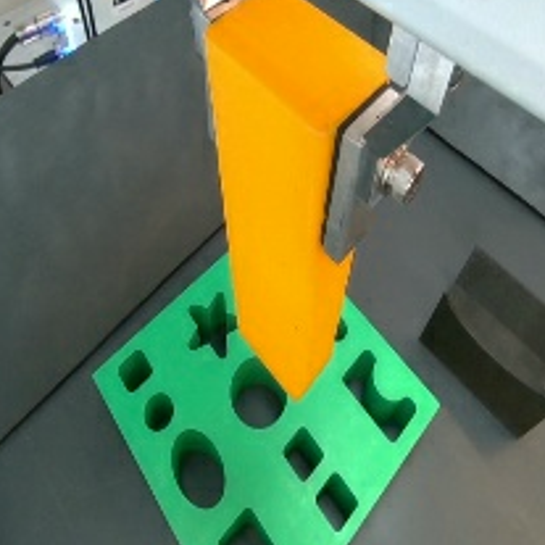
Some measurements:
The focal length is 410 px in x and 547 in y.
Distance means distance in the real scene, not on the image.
the spot at pixel (x=246, y=248) → the spot at pixel (x=425, y=322) length	359 mm
depth at the spot at pixel (x=246, y=248)	174 mm
measured depth of the spot at pixel (x=25, y=519)	367 mm
